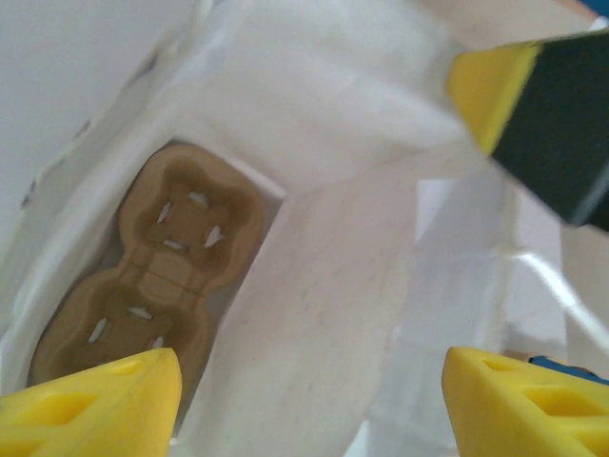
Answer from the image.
- what's the real distance the spot at pixel <479, 248> to the spot at pixel <488, 398>
[millimeters] Reply in plain English.
- Roughly 93mm.
- what's the real distance the spot at pixel <155, 227> to the spot at pixel <524, 148>
[millimeters] Reply in plain English.
- Roughly 288mm.
- what's the real distance the spot at pixel <565, 62> to the spot at pixel <505, 62>
[millimeters] Reply in plain English.
- Roughly 16mm.
- what is distance of the spot at pixel <565, 62> to the camera
[millimeters] Reply in plain English.
- It's about 101mm away.
- What's the distance to the spot at pixel <524, 148> from the camera position? [millimeters] Reply in plain English.
- It's 115mm away.
- Is it the case that the spot at pixel <479, 248> is closer to the camera than the spot at pixel <488, 398>? Yes or no?
- no
- Distance of the spot at pixel <312, 199> from the lens? [millimeters] Reply in plain English.
- Around 293mm.
